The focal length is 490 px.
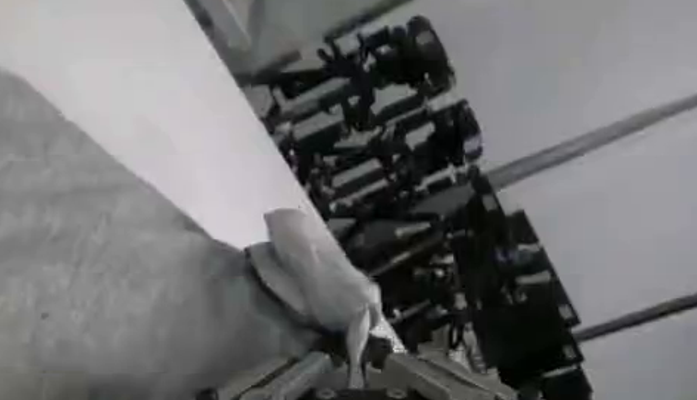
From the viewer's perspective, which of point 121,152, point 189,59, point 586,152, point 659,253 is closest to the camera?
point 121,152

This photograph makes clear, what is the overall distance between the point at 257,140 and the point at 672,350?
3069 mm

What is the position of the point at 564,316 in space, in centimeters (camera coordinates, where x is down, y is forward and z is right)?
(39.5, 165.8, 72.7)

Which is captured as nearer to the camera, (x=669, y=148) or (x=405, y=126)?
(x=405, y=126)

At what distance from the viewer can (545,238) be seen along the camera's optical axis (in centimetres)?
221.8

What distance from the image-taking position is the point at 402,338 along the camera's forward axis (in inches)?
61.43

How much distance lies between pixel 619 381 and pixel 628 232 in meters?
1.175

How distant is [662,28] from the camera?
1651 mm

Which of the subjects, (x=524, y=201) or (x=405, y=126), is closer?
(x=405, y=126)

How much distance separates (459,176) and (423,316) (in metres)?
0.462

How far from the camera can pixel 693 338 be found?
2707mm

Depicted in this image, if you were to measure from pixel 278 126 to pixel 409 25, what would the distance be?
410 mm

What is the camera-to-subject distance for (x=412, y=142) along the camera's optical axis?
51.62 inches

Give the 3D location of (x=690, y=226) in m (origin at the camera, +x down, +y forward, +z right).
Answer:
(0.124, 2.281, 1.552)

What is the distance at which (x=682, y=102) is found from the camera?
1.851m

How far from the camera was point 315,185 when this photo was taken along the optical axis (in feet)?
3.979

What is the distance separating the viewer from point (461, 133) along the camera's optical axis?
4.061 feet
